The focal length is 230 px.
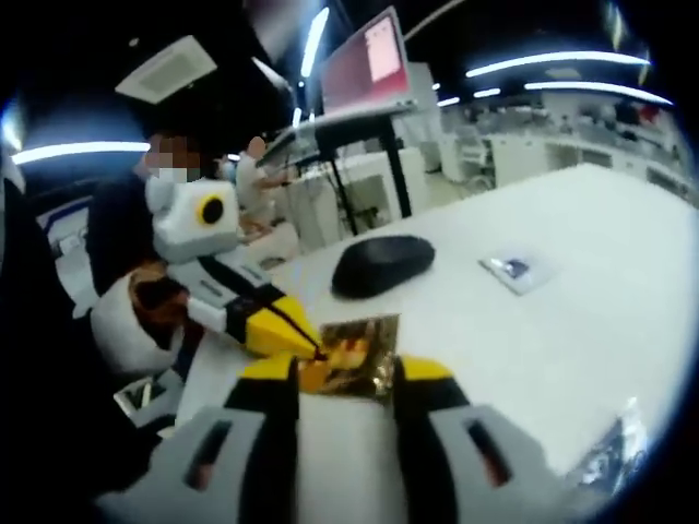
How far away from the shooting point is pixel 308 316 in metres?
0.200

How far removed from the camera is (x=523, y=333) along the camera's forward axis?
0.363 ft

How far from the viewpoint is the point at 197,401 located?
0.422 ft

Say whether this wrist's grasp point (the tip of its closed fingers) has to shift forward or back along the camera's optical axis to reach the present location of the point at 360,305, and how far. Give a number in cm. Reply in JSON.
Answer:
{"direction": "forward", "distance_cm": 6.6}

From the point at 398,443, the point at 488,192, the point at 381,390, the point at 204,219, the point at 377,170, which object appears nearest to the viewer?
the point at 398,443

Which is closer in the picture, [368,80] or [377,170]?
[368,80]

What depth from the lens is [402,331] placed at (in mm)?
154

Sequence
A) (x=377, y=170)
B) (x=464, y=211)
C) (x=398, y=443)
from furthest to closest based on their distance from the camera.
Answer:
1. (x=377, y=170)
2. (x=464, y=211)
3. (x=398, y=443)

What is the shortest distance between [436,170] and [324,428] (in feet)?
15.030

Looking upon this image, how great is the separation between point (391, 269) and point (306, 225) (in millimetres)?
1611

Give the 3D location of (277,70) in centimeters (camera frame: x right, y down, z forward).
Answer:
(-113.8, -307.4, 265.4)

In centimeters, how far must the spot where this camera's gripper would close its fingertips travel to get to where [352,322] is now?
3.9

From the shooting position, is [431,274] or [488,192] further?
[488,192]

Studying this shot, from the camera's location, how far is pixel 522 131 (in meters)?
2.707

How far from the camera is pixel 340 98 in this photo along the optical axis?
50.7cm

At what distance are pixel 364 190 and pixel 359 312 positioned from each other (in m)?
1.720

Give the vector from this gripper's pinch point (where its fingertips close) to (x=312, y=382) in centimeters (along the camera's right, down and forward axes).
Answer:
(-3.4, 2.4, 0.3)

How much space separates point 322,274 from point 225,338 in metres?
0.131

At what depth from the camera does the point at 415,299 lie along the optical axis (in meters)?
0.179

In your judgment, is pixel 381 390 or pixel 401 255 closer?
pixel 381 390

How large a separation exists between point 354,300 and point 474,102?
5099 millimetres

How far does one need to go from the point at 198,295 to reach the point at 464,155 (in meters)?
3.538

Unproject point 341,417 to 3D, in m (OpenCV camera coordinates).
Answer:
(-0.004, 0.089, 0.106)

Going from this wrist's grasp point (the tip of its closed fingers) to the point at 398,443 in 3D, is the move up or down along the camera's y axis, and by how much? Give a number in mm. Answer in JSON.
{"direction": "down", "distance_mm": 34}

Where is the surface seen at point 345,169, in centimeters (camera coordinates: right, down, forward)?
(-1.6, -67.2, 163.8)

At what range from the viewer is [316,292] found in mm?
233

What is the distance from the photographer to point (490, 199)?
329mm
